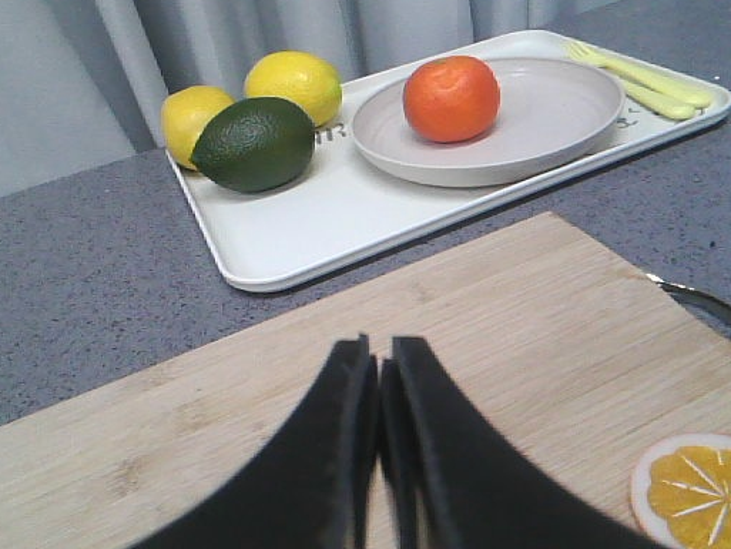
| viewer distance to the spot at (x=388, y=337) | 33.2 cm |
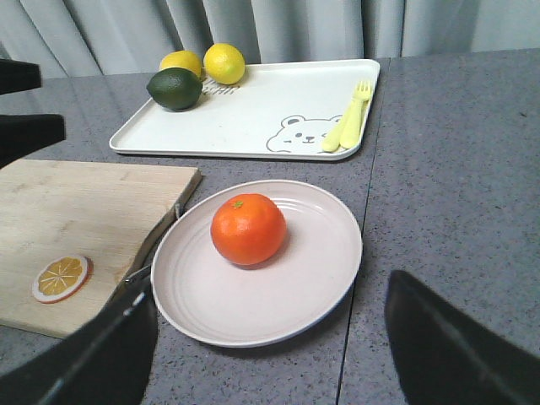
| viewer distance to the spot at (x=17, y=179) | 58.7 cm |
